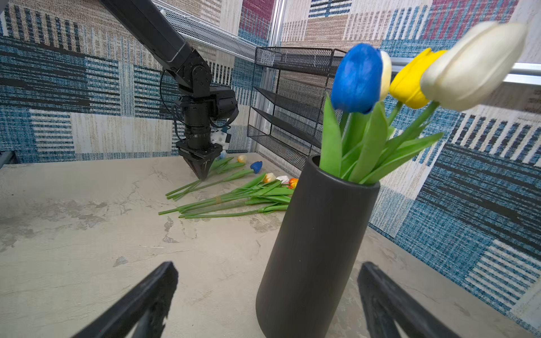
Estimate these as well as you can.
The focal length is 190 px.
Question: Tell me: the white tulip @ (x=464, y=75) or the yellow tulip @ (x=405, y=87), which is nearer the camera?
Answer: white tulip

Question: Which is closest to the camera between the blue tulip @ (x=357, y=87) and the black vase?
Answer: blue tulip

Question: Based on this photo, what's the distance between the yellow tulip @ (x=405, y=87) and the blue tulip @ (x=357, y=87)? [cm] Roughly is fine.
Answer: 7

